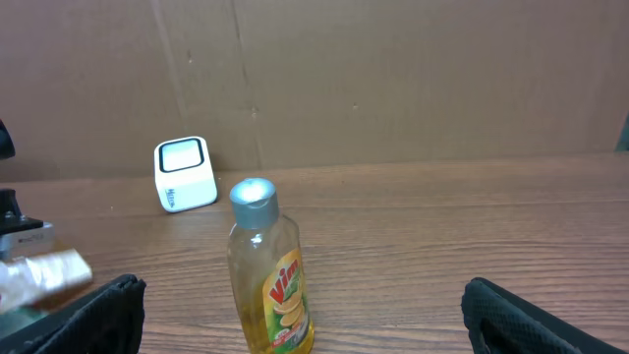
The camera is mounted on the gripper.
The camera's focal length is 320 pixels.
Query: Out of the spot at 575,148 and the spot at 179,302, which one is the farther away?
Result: spot at 575,148
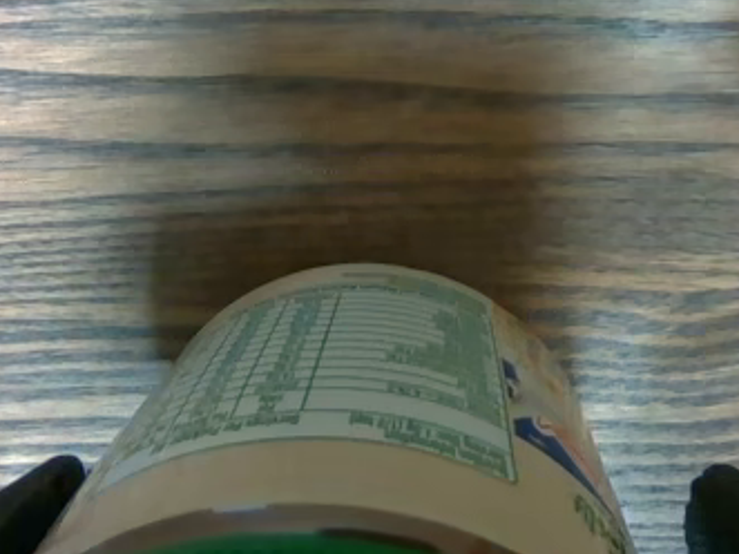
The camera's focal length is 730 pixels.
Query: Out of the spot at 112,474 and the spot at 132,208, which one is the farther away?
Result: spot at 132,208
